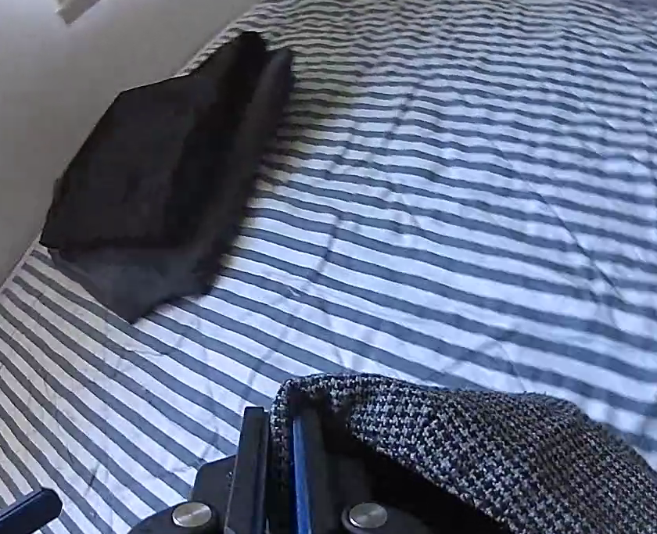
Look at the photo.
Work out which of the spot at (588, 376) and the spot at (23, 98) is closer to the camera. the spot at (588, 376)
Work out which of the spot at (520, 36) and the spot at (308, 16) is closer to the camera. the spot at (520, 36)
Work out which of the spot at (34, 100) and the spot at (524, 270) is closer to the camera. the spot at (524, 270)
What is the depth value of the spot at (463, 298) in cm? roughly 33.2 centimetres
